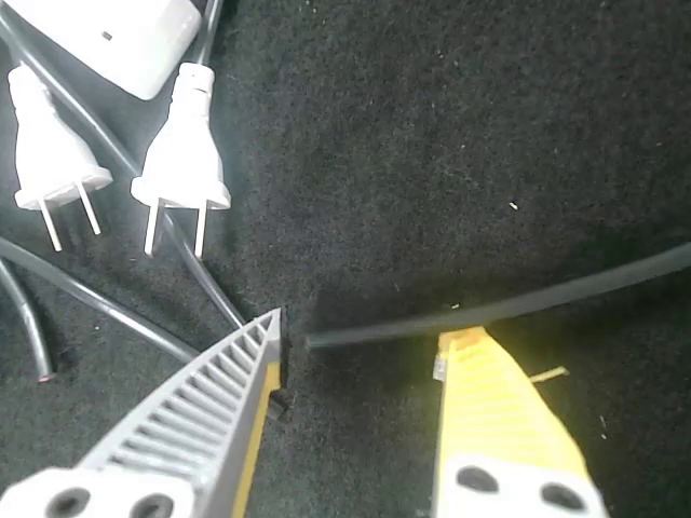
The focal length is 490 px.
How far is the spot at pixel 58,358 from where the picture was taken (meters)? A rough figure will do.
Around 0.15 m.
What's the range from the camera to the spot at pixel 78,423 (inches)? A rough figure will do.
Around 6 in.
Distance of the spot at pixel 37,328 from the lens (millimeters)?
Around 147 mm.
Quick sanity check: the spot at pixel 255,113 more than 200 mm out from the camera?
No.
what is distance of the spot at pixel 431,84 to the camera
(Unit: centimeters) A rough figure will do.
Around 13 cm.
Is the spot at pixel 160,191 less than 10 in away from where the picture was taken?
Yes.
